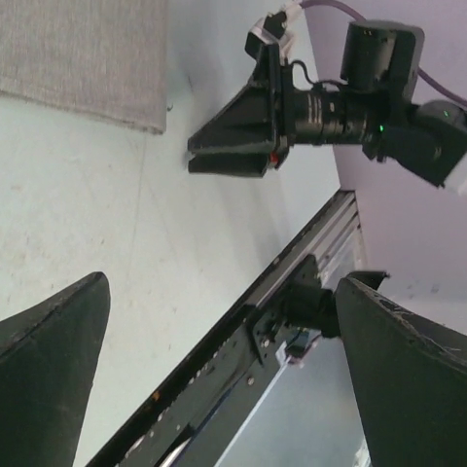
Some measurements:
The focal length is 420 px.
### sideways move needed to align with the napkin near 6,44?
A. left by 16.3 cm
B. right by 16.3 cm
A. left by 16.3 cm

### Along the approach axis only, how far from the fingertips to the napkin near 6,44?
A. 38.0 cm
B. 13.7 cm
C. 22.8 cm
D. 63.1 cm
C. 22.8 cm

